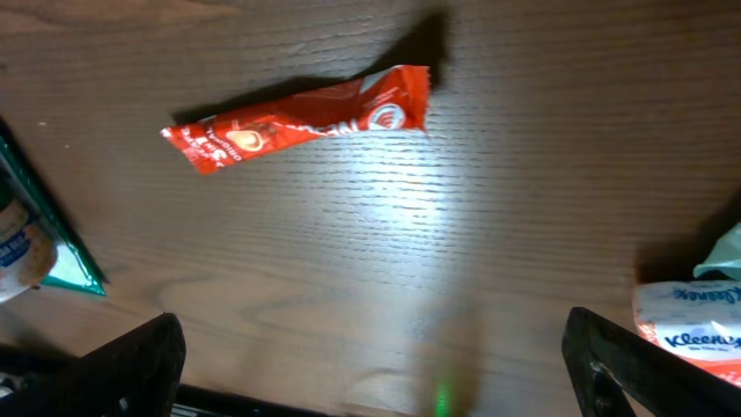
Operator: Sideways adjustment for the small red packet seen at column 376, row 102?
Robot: right by 0.3 cm
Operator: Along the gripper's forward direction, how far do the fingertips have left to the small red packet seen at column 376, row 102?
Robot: 7.8 cm
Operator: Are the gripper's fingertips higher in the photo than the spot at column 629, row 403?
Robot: yes
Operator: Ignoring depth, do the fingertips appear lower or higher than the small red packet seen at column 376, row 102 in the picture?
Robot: lower
